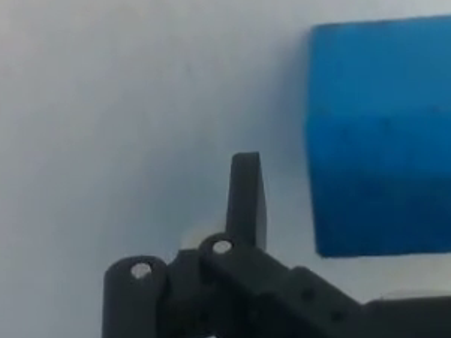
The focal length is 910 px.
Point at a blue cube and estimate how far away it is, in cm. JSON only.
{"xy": [402, 117], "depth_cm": 23.3}
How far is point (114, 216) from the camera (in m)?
0.33
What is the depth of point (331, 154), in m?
0.24
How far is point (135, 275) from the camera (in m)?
0.18
